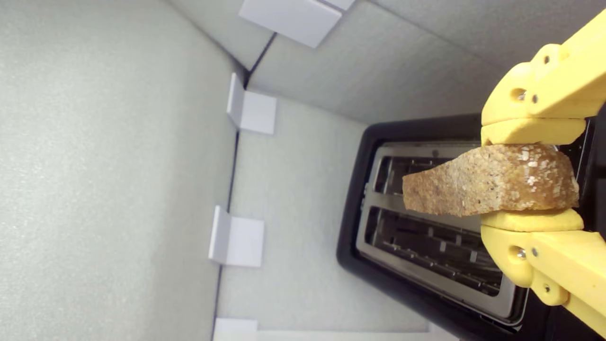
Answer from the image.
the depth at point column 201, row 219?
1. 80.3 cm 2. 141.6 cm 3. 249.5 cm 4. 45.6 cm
4.
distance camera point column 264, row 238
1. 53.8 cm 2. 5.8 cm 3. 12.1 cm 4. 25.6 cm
1.
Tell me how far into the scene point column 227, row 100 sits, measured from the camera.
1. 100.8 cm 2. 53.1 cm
2.
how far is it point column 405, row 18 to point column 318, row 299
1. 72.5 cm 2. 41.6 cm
2.
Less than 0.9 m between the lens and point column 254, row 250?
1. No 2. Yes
2.
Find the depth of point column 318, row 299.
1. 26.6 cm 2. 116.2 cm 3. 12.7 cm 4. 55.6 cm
4.
